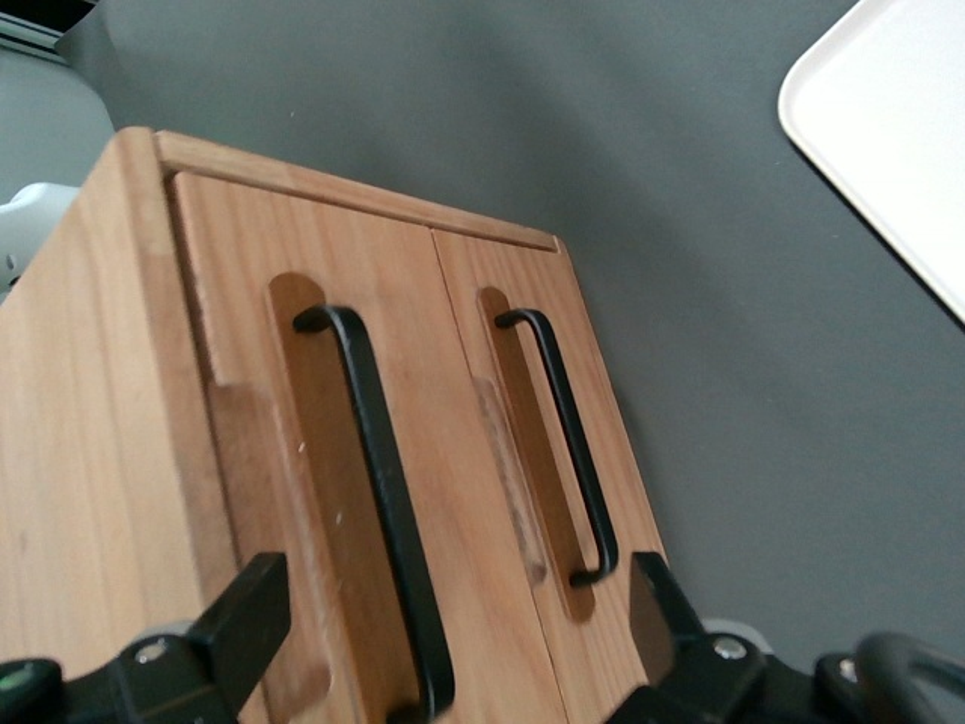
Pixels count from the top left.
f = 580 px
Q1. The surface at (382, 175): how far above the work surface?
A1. It's 0.0cm up.

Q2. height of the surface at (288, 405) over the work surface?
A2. Its height is 28.7cm.

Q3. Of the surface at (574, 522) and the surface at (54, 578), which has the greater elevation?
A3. It's the surface at (54, 578).

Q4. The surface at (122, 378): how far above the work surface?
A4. Its height is 33.6cm.

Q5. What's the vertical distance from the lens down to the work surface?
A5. The camera is at 42.2cm.

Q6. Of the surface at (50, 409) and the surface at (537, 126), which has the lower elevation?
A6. The surface at (537, 126) is lower.

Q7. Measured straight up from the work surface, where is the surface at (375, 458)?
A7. Its height is 27.5cm.

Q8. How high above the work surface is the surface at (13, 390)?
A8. Its height is 34.3cm.

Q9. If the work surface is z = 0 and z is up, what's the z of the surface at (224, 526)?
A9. It's 32.3cm up.

